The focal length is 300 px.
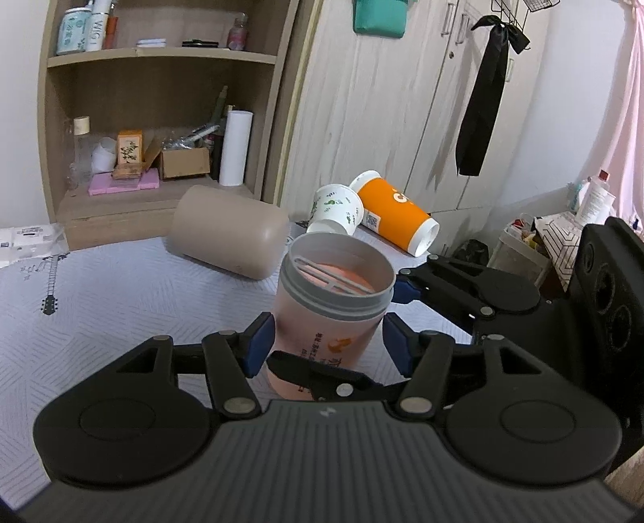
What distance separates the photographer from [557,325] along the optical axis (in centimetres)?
12.4

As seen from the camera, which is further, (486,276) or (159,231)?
(159,231)

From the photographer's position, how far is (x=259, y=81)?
0.586 metres

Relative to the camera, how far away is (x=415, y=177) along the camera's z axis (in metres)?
0.839

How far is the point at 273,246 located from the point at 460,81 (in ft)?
2.552

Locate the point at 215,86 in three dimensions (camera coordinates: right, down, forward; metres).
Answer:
(-0.307, -0.453, 0.713)

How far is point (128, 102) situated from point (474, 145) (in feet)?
3.105

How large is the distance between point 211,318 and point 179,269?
0.077 metres

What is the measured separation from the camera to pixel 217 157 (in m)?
0.678

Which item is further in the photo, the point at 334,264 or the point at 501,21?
the point at 501,21

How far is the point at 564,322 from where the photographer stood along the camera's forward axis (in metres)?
0.122

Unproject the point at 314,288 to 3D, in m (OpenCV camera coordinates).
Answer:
(-0.005, 0.018, 0.133)

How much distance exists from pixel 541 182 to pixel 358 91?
1.022m

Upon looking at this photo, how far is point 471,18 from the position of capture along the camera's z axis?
1.922ft

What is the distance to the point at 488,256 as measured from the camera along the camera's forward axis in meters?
1.247

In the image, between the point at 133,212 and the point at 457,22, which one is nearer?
the point at 133,212

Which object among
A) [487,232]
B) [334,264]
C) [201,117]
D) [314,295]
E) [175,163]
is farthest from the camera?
[487,232]

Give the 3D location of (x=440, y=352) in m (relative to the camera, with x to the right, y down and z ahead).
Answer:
(0.036, 0.033, 0.085)

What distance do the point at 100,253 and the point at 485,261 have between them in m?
1.376

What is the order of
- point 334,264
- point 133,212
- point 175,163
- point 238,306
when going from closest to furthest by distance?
point 334,264 < point 238,306 < point 133,212 < point 175,163

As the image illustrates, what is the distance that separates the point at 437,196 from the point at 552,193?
2.035ft

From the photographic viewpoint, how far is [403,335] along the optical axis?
115 millimetres

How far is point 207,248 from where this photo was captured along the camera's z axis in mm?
273
